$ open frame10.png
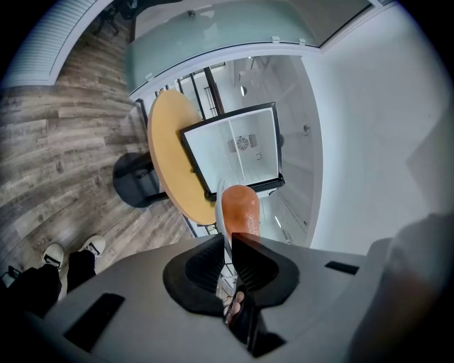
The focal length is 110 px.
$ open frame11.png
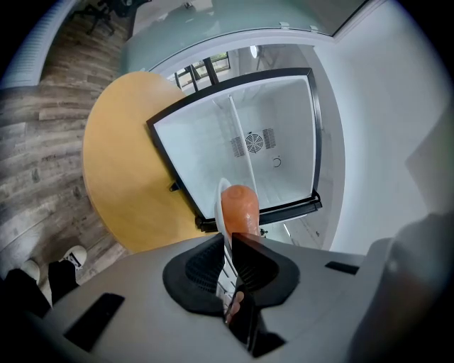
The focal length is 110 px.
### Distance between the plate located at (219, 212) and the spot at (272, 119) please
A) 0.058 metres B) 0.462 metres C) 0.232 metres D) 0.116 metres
B

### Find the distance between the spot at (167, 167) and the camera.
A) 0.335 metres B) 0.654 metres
A

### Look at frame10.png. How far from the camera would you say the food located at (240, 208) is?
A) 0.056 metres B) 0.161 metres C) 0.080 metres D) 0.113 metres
D

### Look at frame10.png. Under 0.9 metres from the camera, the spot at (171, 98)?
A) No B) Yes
B

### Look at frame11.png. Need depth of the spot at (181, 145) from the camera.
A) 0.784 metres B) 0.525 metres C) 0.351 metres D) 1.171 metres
C

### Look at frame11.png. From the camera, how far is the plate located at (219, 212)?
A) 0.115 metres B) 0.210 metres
A

